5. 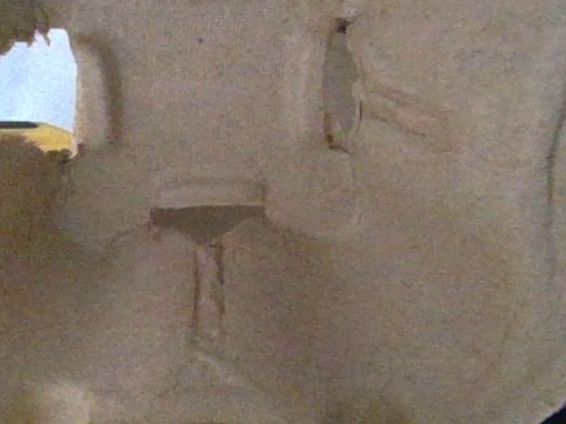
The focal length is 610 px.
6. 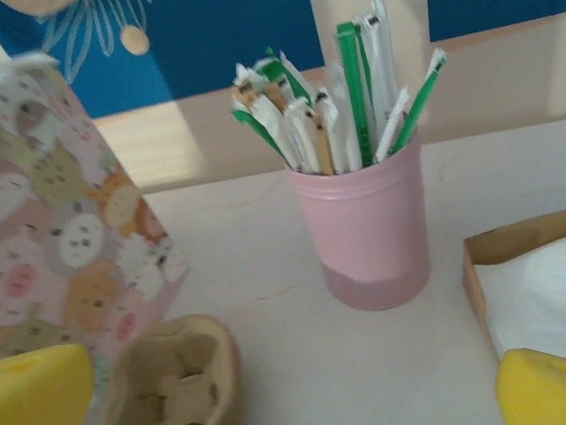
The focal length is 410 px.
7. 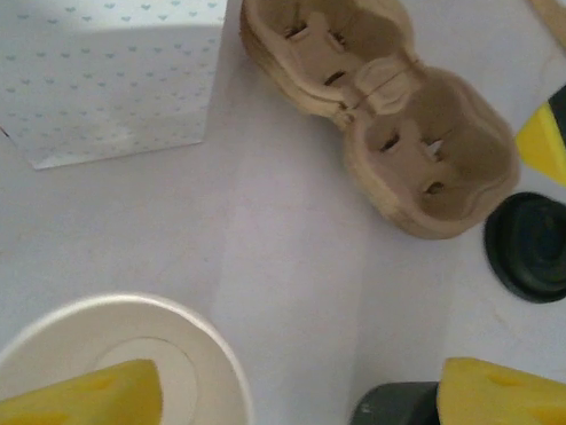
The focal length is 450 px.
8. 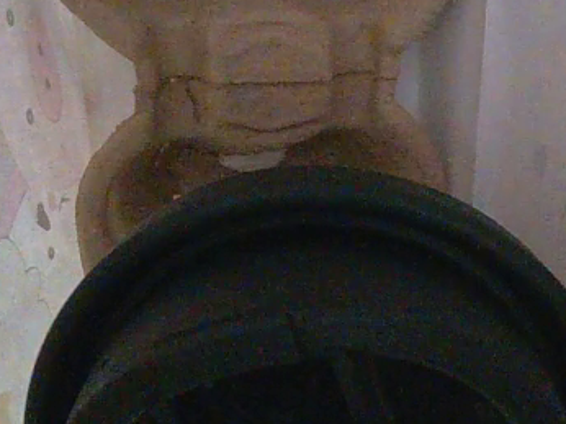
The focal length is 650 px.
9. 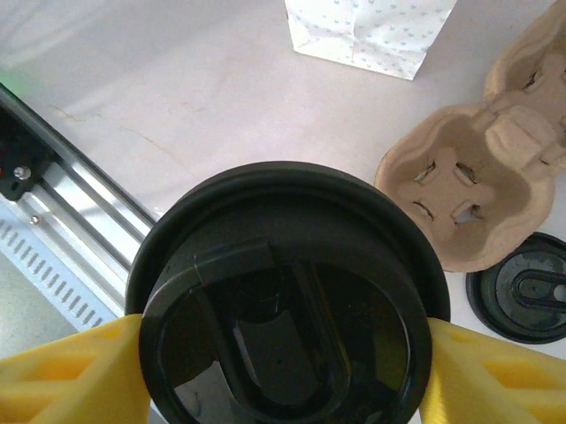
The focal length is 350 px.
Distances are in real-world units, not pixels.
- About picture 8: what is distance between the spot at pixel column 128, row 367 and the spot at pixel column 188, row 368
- The distance is about 0.3 inches.
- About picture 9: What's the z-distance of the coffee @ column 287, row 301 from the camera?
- Roughly 3.1 inches from the viewpoint.
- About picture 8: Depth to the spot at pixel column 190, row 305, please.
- I'd estimate 3.1 inches.
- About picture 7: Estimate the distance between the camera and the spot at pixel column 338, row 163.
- Approximately 13.4 inches.
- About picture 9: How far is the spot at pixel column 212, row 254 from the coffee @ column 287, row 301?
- Close to 0.8 inches.
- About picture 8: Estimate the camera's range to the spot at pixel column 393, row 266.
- I'd estimate 3.3 inches.
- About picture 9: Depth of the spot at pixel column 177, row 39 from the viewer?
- 13.5 inches.
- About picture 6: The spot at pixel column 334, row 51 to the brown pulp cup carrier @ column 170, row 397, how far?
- 16.3 inches or so.
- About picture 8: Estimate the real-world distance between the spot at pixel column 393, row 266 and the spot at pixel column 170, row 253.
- 1.2 inches
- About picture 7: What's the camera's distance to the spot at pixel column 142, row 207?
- It's about 11.9 inches away.
